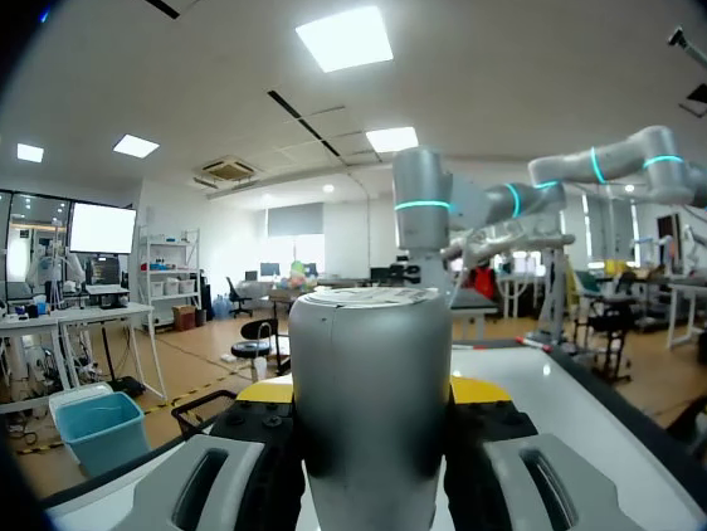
| camera depth of the probe at column 370, row 430 | 0.06 metres |
| the point at column 588, row 352 distance to camera | 1.38 metres |
| closest to lens, the point at column 283, row 150 or the point at column 287, row 366 | the point at column 287, row 366 |
| the point at column 565, row 137 z-depth | 2.36 metres |
| the point at column 365, row 180 to the probe at column 370, row 430 dist | 4.84 metres |
| range to the point at column 344, row 126 | 2.85 metres |
| the point at column 365, row 180/the point at column 364, row 97 farther from lens | the point at column 365, row 180 |
| Euclidean the point at column 283, row 150–the point at column 565, row 137 | 3.89 metres |
